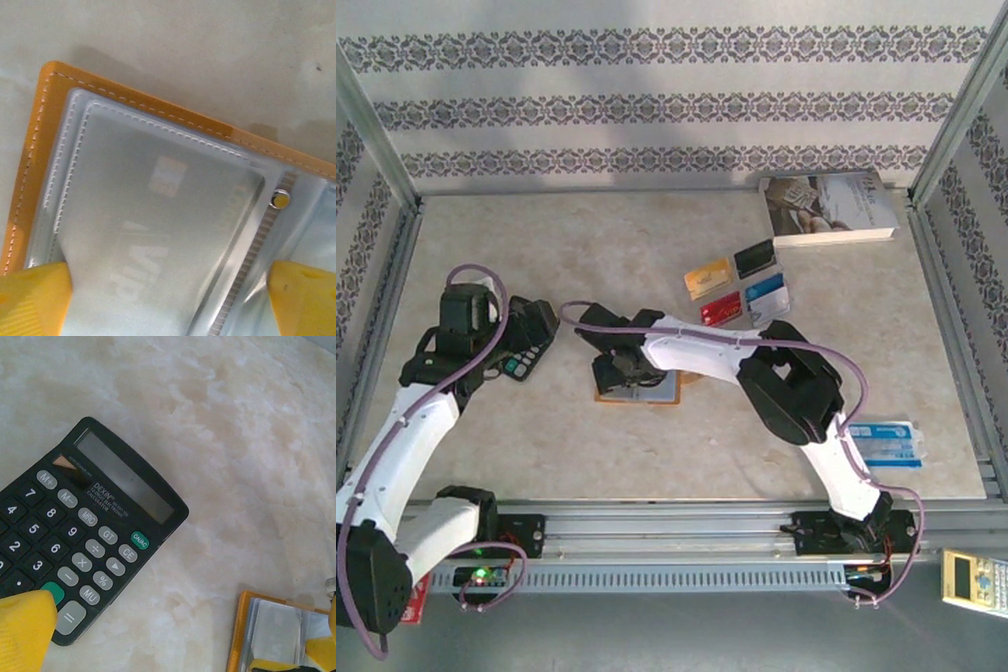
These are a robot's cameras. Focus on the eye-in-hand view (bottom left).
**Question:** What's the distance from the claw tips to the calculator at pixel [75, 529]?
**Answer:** roughly 15.0 cm

